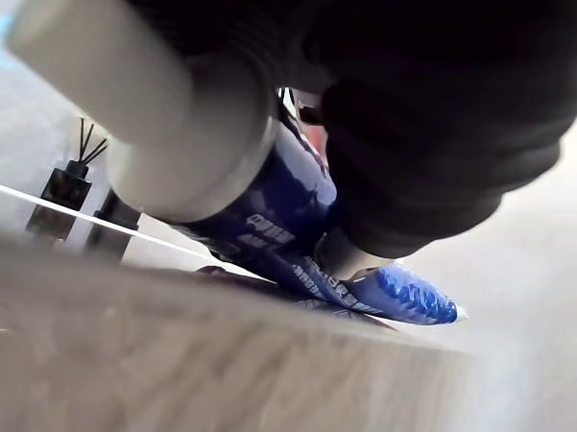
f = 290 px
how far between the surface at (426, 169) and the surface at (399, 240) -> About 3 cm.
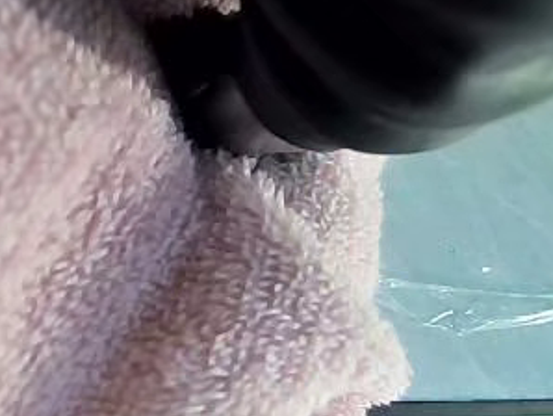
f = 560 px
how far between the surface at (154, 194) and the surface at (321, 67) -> About 4 cm.
